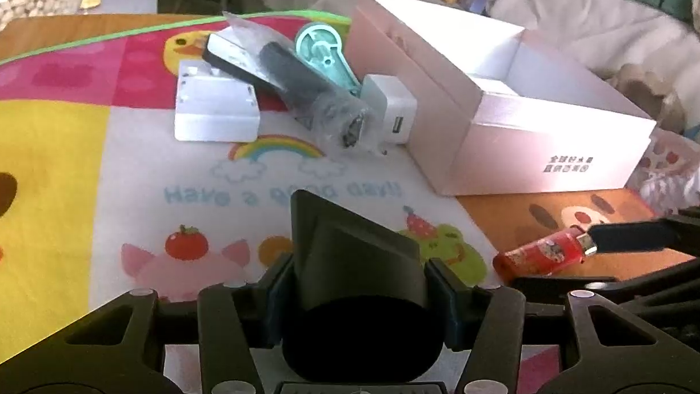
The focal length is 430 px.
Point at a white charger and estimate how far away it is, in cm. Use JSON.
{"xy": [394, 107], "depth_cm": 26.3}
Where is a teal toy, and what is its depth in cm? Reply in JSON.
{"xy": [318, 45], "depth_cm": 25.9}
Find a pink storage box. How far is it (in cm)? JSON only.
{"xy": [511, 118], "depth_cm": 22.6}
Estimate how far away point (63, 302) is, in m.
0.123
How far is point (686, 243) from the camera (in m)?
0.186
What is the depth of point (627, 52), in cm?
90.1
